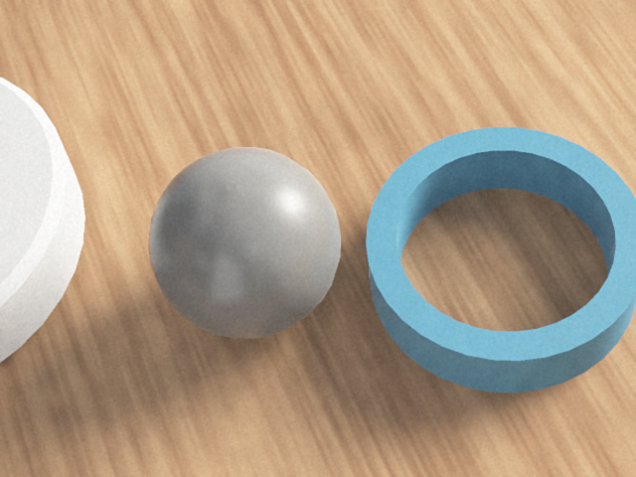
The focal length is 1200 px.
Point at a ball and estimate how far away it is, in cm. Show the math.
Location: (244, 242)
Edges: (149, 242), (340, 242)
Apparent size = 340 - 149 = 191 px
Physical size ≈ 6.4 cm
Depth = focal length × physical size / apparent size = 1200 × 6.4 / 191 = 40.2 cm
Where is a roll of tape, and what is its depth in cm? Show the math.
Location: (504, 169)
Edges: (500, 127), (500, 392)
Apparent size = 392 - 127 = 265 px
Physical size ≈ 10.0 cm
Depth = focal length × physical size / apparent size = 1200 × 10.0 / 265 = 45.3 cm
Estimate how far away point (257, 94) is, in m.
0.498
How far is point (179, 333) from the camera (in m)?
0.439
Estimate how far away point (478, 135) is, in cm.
44.6
